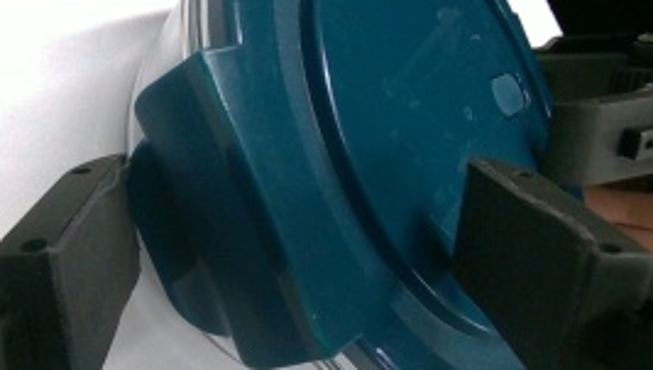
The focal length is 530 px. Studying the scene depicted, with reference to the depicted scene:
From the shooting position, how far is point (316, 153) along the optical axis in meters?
0.085

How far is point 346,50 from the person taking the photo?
0.313ft

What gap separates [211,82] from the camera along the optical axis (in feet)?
0.243

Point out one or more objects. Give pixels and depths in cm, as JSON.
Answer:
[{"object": "lid", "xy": [380, 99], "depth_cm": 9.9}]

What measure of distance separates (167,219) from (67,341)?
27 millimetres

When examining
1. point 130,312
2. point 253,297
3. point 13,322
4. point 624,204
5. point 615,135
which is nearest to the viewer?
point 13,322

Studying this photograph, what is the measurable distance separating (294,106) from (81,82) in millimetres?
82

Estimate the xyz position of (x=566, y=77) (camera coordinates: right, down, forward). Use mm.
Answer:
(94, -43, 226)

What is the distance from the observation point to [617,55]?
0.230m

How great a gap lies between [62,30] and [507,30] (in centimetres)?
13.0

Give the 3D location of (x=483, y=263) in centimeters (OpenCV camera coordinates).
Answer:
(2.7, 1.4, 9.7)

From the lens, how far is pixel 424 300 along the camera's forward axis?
0.321ft

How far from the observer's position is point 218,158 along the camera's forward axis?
77 mm

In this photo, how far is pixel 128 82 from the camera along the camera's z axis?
148 millimetres

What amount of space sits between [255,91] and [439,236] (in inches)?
1.88

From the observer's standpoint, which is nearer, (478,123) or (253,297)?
(253,297)

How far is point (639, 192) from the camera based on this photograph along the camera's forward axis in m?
0.206
